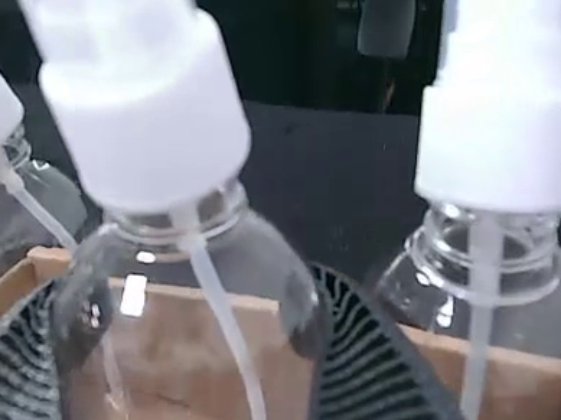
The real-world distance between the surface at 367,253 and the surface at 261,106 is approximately one hundred thirty millimetres.
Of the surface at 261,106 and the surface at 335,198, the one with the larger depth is the surface at 261,106.
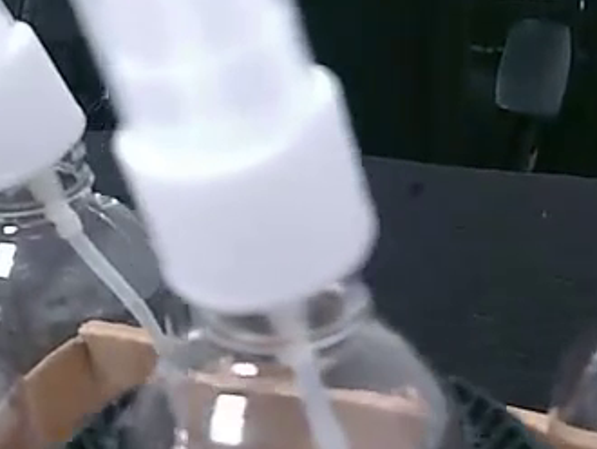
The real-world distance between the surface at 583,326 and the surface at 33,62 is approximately one hundred eighty-one millimetres.
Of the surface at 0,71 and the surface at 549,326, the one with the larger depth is the surface at 549,326.
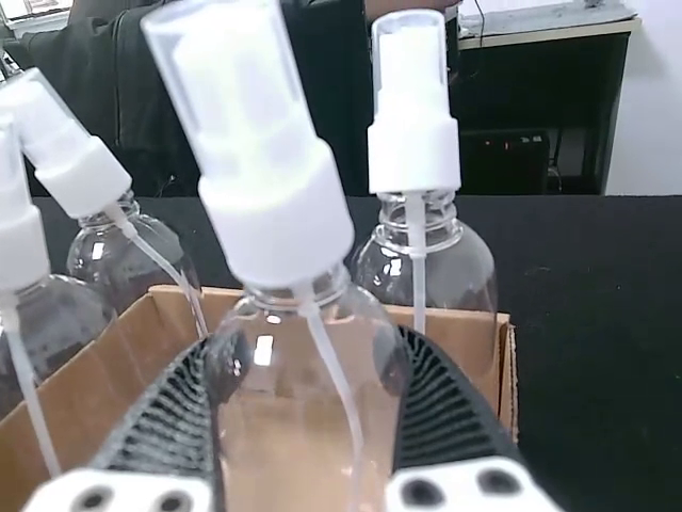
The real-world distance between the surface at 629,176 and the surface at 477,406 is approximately one thousand five hundred forty-four millimetres.
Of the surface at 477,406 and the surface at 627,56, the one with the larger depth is the surface at 627,56.
